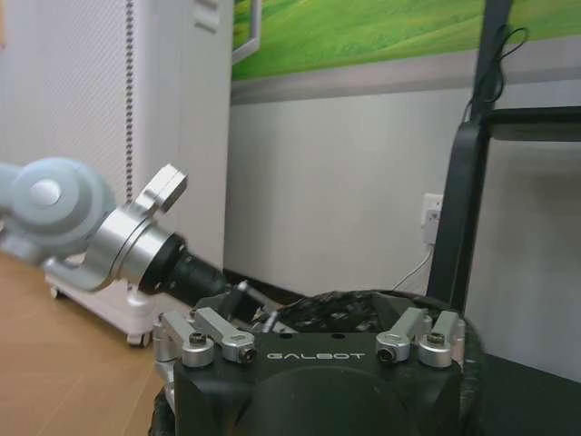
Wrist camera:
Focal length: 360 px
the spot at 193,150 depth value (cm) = 90
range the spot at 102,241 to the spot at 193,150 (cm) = 61
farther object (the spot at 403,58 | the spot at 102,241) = spot at 403,58
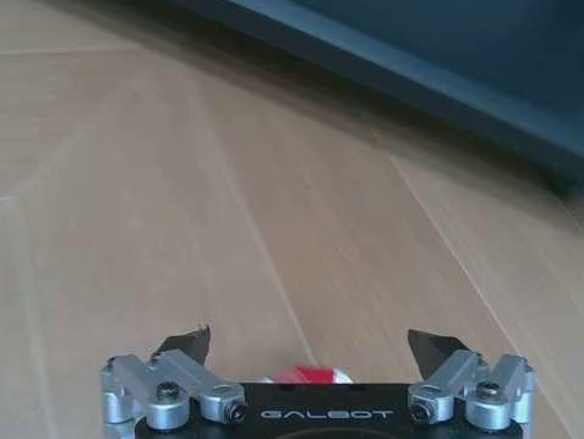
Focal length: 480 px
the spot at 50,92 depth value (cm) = 34
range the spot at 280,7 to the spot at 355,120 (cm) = 13
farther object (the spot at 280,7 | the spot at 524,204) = spot at 524,204
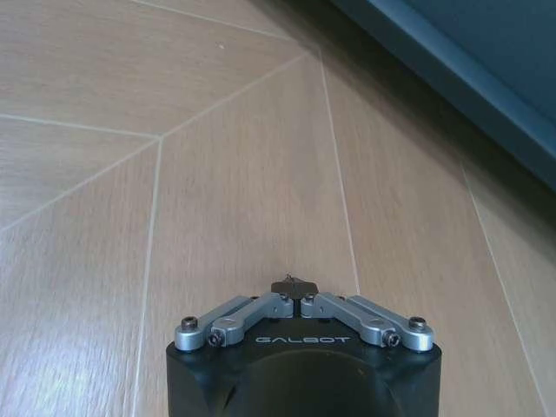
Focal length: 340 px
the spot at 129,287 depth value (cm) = 21
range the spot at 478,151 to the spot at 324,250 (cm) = 19
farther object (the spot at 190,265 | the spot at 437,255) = spot at 437,255
